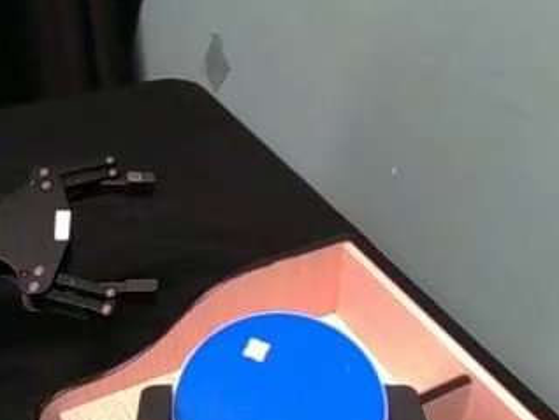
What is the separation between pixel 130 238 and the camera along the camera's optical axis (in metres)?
0.621

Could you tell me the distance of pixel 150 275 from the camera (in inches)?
22.85

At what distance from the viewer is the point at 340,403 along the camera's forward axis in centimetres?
15.7

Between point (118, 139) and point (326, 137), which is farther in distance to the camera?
point (118, 139)

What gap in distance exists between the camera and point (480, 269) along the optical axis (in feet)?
1.716

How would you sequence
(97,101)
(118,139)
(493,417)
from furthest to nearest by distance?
(97,101)
(118,139)
(493,417)

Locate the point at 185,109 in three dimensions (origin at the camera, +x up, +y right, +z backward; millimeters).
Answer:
(122, -114, -832)

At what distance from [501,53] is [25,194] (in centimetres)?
31.1

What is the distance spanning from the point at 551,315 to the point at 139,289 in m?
0.275

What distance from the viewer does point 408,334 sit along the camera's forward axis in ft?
1.196

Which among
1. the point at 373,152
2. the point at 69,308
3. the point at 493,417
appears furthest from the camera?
the point at 373,152

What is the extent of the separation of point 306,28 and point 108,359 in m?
0.345

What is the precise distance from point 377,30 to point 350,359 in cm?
43.2

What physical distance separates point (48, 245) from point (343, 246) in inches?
6.69

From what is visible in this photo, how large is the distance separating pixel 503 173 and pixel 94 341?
31.8cm

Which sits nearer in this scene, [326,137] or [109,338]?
[109,338]

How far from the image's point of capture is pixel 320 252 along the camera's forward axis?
39.4cm

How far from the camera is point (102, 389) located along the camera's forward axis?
14.42 inches

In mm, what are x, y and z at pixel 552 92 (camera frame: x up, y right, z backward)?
(71, 164, -421)

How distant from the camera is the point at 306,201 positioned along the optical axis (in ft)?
2.238

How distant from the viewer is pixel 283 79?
707 millimetres

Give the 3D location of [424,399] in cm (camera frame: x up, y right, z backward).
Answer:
(-8.6, 6.5, -31.8)

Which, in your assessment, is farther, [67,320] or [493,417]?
[67,320]
